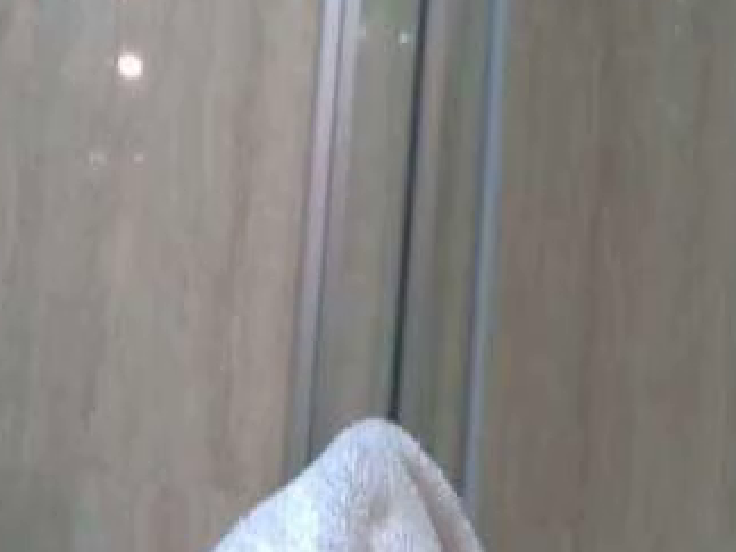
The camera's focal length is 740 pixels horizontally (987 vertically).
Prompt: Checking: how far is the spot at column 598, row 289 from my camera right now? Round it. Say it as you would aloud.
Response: One hundred nine centimetres.

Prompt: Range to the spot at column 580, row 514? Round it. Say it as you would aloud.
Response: One hundred five centimetres.

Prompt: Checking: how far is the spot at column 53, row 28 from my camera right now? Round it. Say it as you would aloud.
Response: Ninety-three centimetres.

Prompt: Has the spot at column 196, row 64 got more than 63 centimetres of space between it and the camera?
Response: Yes.

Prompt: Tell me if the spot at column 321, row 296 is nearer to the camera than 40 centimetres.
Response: No.

